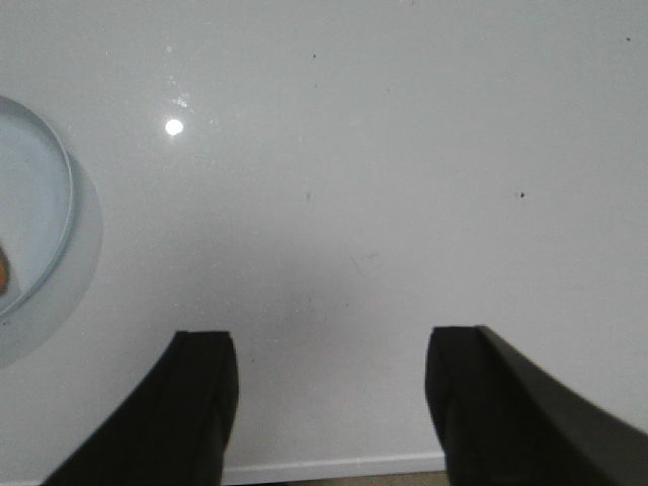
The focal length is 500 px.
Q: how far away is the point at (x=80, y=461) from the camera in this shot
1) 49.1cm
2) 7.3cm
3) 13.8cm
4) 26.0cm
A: 2) 7.3cm
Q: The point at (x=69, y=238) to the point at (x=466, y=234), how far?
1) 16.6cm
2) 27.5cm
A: 2) 27.5cm
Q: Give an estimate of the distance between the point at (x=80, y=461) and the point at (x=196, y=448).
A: 1.6cm
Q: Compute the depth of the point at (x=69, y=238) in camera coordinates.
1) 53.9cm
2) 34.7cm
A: 2) 34.7cm
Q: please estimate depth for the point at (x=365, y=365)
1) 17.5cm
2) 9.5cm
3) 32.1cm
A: 3) 32.1cm
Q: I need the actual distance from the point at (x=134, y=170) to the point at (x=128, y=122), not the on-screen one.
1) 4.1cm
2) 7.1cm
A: 1) 4.1cm
